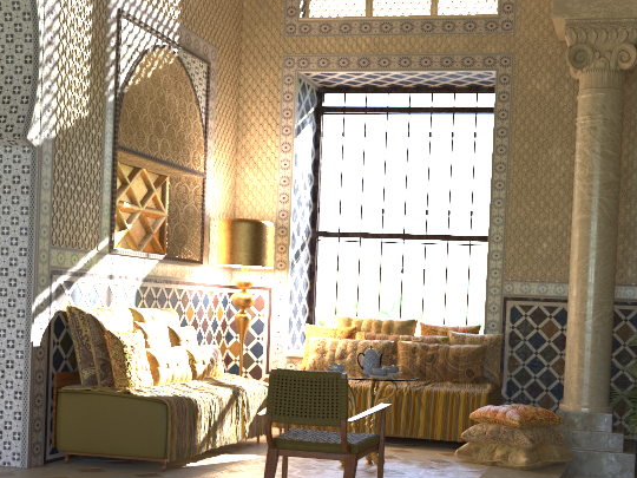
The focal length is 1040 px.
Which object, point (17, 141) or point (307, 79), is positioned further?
point (307, 79)

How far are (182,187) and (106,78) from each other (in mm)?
2477

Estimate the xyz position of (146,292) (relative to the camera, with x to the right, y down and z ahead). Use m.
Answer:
(-2.03, 0.64, 12.63)

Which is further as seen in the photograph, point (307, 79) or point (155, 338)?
point (307, 79)

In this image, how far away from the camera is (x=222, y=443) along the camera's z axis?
37.4 ft

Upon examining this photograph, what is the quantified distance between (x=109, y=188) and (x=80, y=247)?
34.0 inches

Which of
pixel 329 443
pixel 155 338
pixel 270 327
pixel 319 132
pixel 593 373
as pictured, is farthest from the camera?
pixel 319 132

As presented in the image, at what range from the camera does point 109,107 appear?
38.6ft

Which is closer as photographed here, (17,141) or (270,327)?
(17,141)

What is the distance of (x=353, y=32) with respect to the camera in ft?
48.7

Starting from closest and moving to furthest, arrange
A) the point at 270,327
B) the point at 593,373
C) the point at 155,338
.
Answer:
the point at 155,338
the point at 593,373
the point at 270,327

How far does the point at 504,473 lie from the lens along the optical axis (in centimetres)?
1085

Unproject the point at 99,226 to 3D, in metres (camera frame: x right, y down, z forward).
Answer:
(-2.34, -0.12, 11.58)

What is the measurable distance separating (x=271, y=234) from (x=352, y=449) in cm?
646

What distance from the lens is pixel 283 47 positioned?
15135mm

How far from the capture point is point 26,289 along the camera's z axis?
1033 cm

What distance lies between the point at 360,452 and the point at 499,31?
7.86m

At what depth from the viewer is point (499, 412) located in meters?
11.6

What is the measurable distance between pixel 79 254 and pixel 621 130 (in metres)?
6.65

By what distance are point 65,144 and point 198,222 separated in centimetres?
336

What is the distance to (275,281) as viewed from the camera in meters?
14.9

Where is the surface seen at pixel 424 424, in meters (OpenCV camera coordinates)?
(1.30, 2.29, 12.76)

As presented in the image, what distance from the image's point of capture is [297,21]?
15.1m
